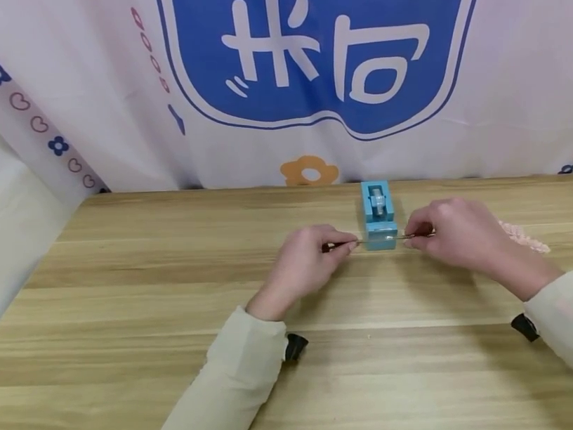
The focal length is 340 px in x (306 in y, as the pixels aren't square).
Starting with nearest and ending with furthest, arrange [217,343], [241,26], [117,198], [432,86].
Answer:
[217,343] < [241,26] < [432,86] < [117,198]

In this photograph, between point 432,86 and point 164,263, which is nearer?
point 432,86

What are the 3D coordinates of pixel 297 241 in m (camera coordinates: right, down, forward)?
(0.014, 0.034, 0.396)

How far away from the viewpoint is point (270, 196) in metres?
0.62

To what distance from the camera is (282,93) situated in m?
0.47

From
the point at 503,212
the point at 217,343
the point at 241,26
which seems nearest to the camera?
the point at 217,343

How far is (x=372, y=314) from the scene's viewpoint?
44.4 cm

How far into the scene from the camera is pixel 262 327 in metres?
0.34

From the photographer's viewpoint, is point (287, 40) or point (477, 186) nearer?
point (287, 40)

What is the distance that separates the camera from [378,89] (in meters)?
0.43

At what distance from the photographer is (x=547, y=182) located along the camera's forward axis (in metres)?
0.55

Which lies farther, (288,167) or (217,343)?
(288,167)

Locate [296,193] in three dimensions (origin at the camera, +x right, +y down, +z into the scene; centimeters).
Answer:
(1.9, -4.4, 61.8)

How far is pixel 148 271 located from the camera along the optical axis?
21.44 inches

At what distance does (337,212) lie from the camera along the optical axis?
1.876 feet

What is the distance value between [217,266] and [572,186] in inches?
24.73

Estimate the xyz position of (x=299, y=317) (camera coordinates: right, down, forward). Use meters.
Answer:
(0.019, 0.153, 0.461)

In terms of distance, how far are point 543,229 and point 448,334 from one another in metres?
0.27

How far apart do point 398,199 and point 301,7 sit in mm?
358

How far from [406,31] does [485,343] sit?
0.43m

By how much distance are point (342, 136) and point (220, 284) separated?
1.027 feet

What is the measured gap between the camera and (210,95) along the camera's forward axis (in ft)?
1.58

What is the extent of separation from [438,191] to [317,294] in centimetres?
30.4
